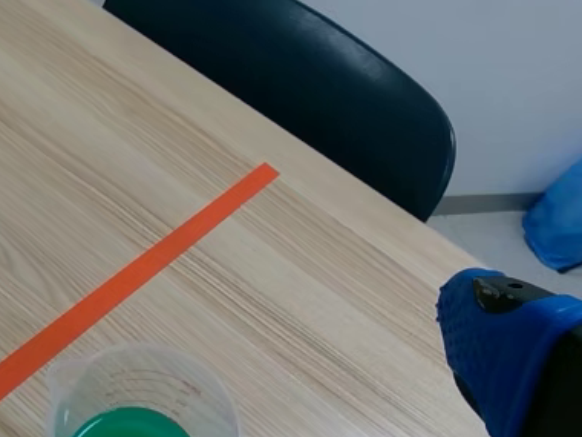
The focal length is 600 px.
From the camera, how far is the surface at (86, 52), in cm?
Estimated at 60.4 cm.
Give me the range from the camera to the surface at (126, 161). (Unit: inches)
Roughly 20.3 in from the viewpoint.
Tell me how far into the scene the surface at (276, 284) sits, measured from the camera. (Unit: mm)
Depth: 477 mm.
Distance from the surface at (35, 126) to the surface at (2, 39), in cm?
Around 13.0 cm, point to point.
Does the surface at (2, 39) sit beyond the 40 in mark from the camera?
No
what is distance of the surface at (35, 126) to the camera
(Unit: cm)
I'd estimate 50.9 cm.
